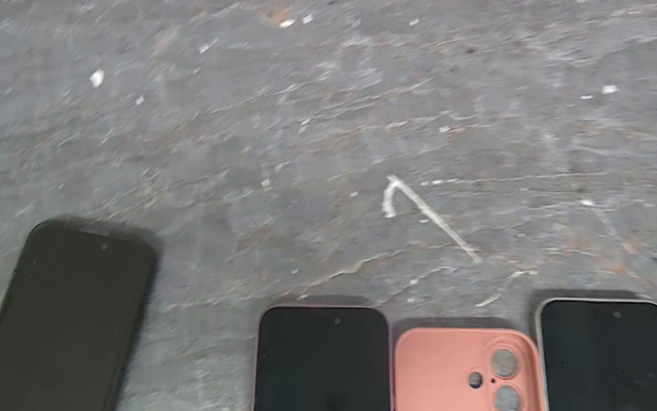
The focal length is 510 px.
The spot at pixel (116, 400) sits 263 millimetres from the camera.
Ranking the spot at pixel (121, 4) and the spot at pixel (127, 403) by depth, the farther comes out as the spot at pixel (121, 4).
Seen from the camera, the spot at pixel (365, 372) lies at a depth of 264 millimetres.
The straight-line distance between the spot at pixel (116, 400) and the spot at pixel (34, 148) is 157 millimetres.
The depth of the spot at pixel (34, 148) is 316 millimetres.
Between the spot at pixel (183, 146) and the spot at pixel (491, 344), the one that comes first in depth is the spot at pixel (491, 344).
